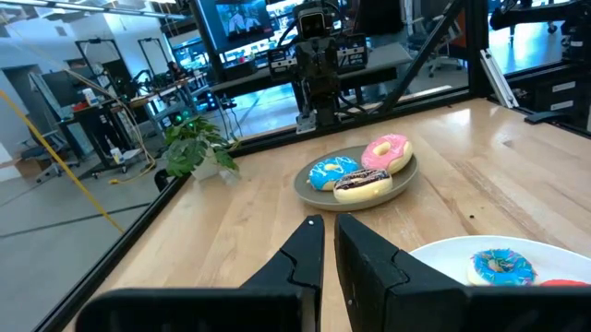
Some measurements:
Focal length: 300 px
Question: Is the white plate near (559,264) located on the left relative to the gripper in this image?
(A) No
(B) Yes
Answer: (A)

Question: What's the along-axis gap between the gripper tips and the white plate near (559,264)?
(A) 217 millimeters
(B) 462 millimeters
(C) 102 millimeters
Answer: (C)

Question: Move the jaws to point at the blue iced sprinkled donut near (503,268): how far each way?
(A) 162 millimeters to the right, 109 millimeters up
(B) 162 millimeters to the left, 109 millimeters down
(C) 162 millimeters to the left, 109 millimeters up
(D) 162 millimeters to the right, 109 millimeters down
Answer: (D)

